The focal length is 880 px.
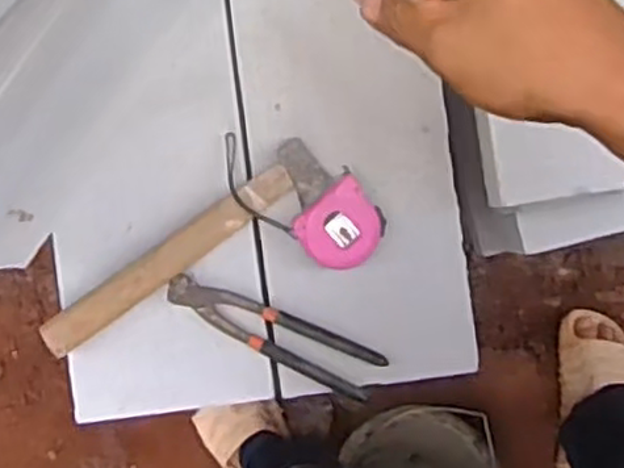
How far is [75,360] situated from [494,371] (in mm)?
787

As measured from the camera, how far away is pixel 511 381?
1.42 metres

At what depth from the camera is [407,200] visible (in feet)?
2.91

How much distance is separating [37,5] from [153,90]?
1.051ft

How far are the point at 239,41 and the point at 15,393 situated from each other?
0.74m

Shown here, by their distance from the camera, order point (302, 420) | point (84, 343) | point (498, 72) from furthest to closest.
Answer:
1. point (302, 420)
2. point (84, 343)
3. point (498, 72)

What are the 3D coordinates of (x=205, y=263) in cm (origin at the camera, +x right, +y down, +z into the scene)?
(-10.5, 2.9, 86.5)

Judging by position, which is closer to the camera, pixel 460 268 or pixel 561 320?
pixel 460 268

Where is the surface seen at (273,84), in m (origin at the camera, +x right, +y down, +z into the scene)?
(-0.038, -0.150, 0.882)

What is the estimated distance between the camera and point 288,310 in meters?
0.88

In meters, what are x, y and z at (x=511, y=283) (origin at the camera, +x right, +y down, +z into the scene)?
(0.347, 0.086, 1.527)

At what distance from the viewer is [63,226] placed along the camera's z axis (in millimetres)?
871

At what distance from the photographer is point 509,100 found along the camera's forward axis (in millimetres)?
367

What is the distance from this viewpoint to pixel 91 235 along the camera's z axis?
88.4 centimetres

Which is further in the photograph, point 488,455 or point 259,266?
point 488,455

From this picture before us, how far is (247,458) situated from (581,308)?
605 millimetres

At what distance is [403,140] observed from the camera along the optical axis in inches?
34.72

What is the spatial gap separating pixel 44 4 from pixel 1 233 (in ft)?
0.83

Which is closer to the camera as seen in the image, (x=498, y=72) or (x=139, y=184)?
(x=498, y=72)

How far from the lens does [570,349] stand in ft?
4.62

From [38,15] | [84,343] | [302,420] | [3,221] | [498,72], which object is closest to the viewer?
[498,72]

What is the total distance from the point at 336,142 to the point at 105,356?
31.1cm

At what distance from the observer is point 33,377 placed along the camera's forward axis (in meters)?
1.35
